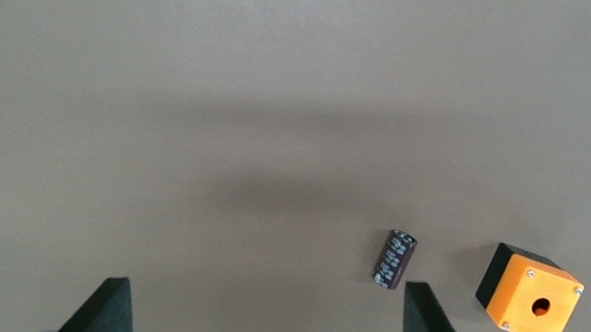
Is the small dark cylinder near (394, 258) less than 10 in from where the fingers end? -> no
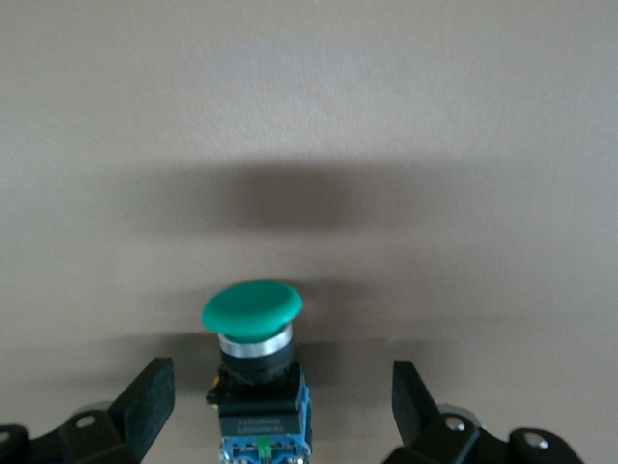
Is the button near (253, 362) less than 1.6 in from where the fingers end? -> yes
